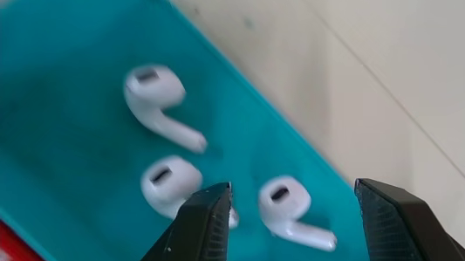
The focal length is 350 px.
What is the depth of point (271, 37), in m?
0.175
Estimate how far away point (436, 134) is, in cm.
18.7
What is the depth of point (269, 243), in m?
0.160
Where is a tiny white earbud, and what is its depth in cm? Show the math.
Location: (283, 201)
Endpoints: (269, 180), (309, 246)
Size in the image = √((309 - 269)² + (246 - 180)²) = 77 px
True size ≈ 3.4 cm
Depth = focal length × true size / size in the image = 350 × 3.4 / 77 = 15.5 cm
